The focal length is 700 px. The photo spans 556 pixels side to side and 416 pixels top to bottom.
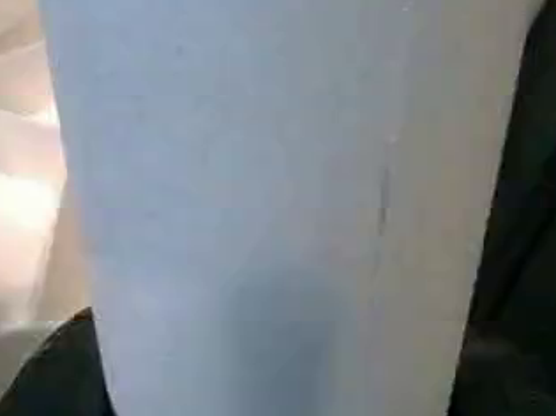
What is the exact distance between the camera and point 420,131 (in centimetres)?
5.4

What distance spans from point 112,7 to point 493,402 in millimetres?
54

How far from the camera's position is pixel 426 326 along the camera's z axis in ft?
0.206

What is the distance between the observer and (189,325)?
0.193 ft

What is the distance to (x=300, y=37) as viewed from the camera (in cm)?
4.9

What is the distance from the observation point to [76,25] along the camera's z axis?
0.054 m

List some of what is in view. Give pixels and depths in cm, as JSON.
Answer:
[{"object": "leg", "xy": [269, 196], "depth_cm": 5.3}]

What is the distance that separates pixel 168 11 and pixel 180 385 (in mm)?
32

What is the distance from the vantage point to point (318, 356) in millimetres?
58

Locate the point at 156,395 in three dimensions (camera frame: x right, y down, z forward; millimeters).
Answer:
(-11, 18, 64)

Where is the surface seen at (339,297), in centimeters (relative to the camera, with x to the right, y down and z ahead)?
(0.5, 0.7, 5.7)

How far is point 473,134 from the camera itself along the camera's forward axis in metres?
0.058

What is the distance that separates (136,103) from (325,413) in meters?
0.031

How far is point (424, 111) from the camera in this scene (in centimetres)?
5.3

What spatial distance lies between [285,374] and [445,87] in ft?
0.087
